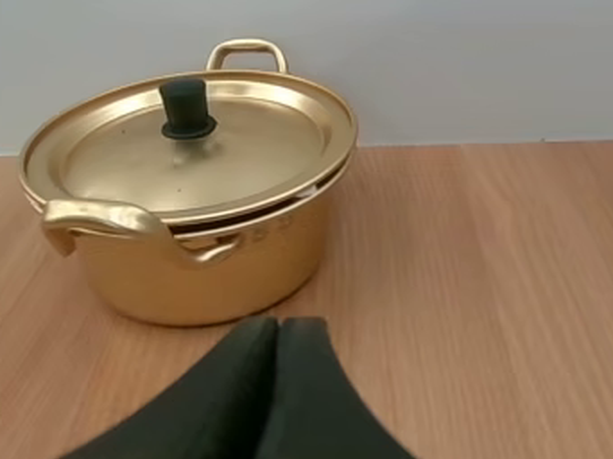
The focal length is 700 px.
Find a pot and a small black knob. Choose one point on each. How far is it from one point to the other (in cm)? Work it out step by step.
Pot: at (194, 262), depth ~ 29.9 cm
Small black knob: at (187, 110), depth ~ 34.6 cm
Difference in the image plane ~ 7.1 cm
Depth difference = 34.6 - 29.9 = 4.7 cm
Distance = sqrt(difference in the image plane**2 + depth difference**2) = sqrt(7.1**2 + 4.7**2) = 8.5 cm
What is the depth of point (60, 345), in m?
0.333
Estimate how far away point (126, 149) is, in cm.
34.9
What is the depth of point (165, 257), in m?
0.292
